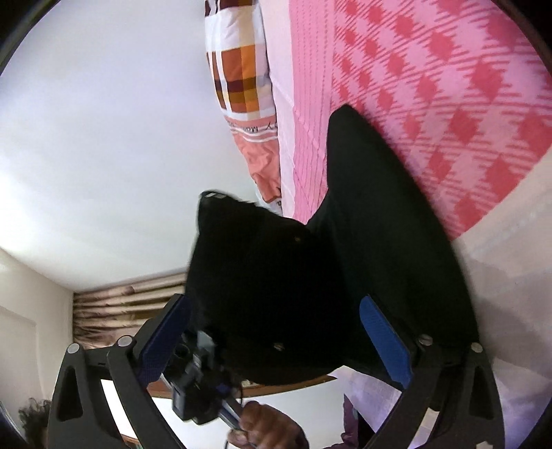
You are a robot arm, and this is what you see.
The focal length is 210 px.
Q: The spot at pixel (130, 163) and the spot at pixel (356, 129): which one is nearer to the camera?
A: spot at pixel (356, 129)
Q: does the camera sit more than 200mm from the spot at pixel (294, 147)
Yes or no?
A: yes
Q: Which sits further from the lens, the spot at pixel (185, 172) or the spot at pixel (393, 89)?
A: spot at pixel (185, 172)
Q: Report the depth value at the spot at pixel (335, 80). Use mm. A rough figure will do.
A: 142
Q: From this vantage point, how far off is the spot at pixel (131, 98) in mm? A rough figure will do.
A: 430
